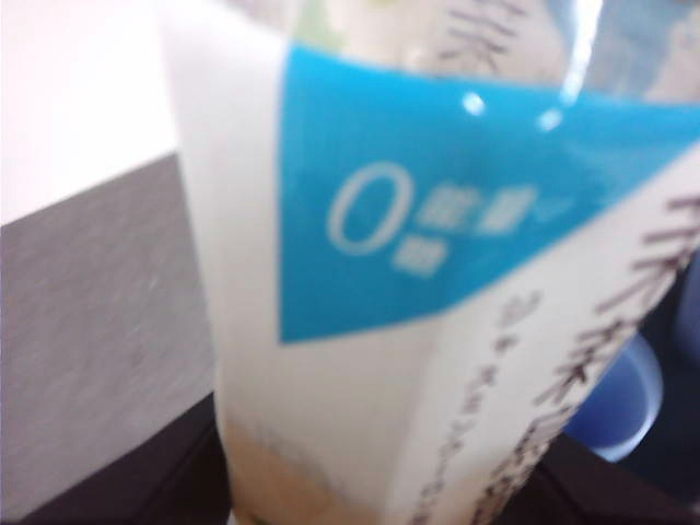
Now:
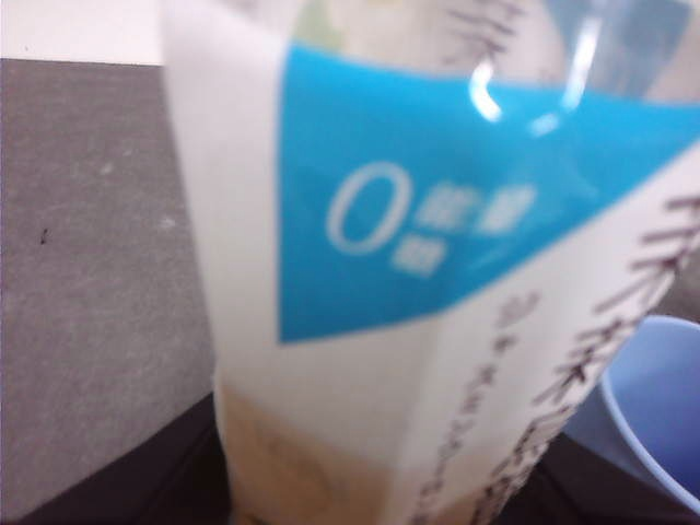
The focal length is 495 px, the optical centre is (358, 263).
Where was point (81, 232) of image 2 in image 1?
[159, 346]
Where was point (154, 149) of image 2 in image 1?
[178, 250]
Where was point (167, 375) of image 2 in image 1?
hidden
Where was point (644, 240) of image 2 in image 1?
moved
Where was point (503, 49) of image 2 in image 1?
moved
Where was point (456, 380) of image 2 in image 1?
moved
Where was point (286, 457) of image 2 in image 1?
moved
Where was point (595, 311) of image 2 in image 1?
moved
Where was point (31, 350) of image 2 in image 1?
hidden
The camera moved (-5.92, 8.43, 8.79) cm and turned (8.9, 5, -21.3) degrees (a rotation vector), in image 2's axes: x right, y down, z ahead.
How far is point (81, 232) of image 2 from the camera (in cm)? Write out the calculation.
Same point in image 1: (159, 346)
Lens distortion: small
With the camera's turn undone = (159, 346) rotated by (-8.9, -5, 21.3) degrees = (69, 338)
Shift in y = 338 − 232 = 106 px
Pixels from centre = 338 − 263 = 75 px
Depth = (focal length × move down − pixels from centre × move ahead) / shift = (495 × 8.43 − 75 × 8.79) / 106 = (4172.85 − 659.25) / 106 = 3513.6 / 106 = 33.1 cm
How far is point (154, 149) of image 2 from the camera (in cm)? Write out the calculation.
Same point in image 1: (178, 250)
Lens distortion: small
With the camera's turn undone = (178, 250) rotated by (-8.9, -5, 21.3) degrees = (132, 251)
Shift in y = 251 − 149 = 102 px
Pixels from centre = 251 − 263 = -12 px
Depth = (focal length × move down − pixels from centre × move ahead) / shift = (495 × 8.43 − (-12) × 8.79) / 102 = (4172.85 − (-105.48)) / 102 = 4278.33 / 102 = 41.9 cm
